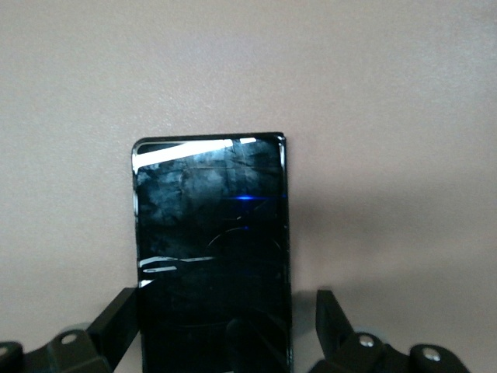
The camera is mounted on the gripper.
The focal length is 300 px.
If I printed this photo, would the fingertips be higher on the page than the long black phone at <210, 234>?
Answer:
no
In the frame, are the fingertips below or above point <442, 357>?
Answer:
above
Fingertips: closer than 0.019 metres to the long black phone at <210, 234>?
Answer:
no
